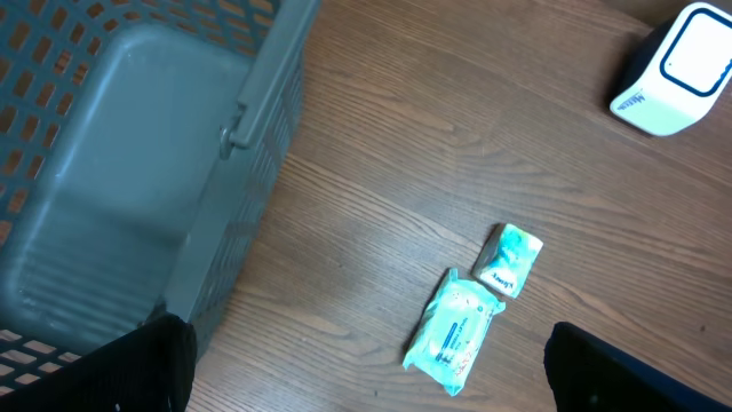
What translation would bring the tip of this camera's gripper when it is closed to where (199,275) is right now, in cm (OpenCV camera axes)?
(-8.3, 0.0, 9.0)

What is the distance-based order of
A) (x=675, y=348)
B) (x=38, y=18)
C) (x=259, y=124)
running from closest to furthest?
1. (x=259, y=124)
2. (x=38, y=18)
3. (x=675, y=348)

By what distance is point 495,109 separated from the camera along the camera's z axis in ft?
1.560

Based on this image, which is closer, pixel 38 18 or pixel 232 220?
pixel 232 220

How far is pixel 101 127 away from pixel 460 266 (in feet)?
1.461

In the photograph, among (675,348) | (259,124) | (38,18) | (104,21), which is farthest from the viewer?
(675,348)

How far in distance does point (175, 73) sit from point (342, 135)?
0.205 meters

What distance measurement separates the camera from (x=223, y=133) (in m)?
0.182

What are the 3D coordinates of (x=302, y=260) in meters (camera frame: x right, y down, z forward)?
(-0.078, 0.063, 0.440)

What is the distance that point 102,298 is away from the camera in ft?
1.313

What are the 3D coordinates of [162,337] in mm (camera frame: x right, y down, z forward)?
(-48, 30, 85)

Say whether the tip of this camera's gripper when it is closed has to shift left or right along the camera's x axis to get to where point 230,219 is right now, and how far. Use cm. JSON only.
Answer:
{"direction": "left", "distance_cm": 6.9}

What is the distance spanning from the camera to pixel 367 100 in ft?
1.520

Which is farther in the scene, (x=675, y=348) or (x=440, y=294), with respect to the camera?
(x=675, y=348)

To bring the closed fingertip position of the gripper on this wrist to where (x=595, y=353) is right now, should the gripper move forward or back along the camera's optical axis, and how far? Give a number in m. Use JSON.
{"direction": "back", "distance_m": 0.019}

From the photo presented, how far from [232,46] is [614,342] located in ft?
1.895

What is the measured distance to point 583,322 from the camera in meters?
0.458

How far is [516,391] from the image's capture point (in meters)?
0.444

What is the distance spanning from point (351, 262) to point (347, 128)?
0.536 feet

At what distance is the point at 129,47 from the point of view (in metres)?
0.423

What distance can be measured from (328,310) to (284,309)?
0.170ft

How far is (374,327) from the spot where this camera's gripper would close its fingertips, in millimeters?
361

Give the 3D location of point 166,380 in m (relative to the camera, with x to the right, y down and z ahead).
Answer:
(-0.048, 0.041, 0.087)

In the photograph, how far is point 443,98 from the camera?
47.1 centimetres

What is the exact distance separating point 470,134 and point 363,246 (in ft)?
0.642

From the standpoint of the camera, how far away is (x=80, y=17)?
0.364 metres

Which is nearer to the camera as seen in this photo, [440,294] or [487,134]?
[440,294]
